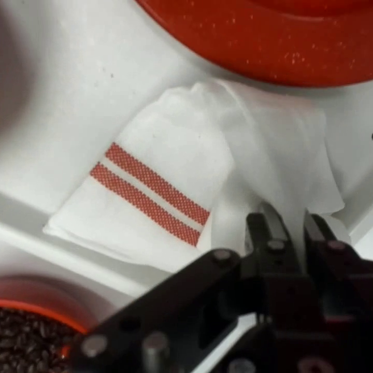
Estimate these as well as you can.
The white towel located at column 170, row 176 and the surface at column 227, row 251 differ in depth, and the closer of them is the surface at column 227, row 251.
The camera depth at the surface at column 217, row 303 is 11.7 cm.
Comparing the surface at column 317, row 244 and the surface at column 113, row 180, the more distant object is the surface at column 113, row 180.
The distance of the surface at column 317, row 244 from the white towel located at column 170, row 176 is about 12.4 cm.
From where the picture was taken, the surface at column 14, row 325 is about 30.7 cm away.
Measured from the camera, the surface at column 237, row 74 is 22.7 cm away.
The range from the camera to the surface at column 297, row 200 is 15.2 cm.
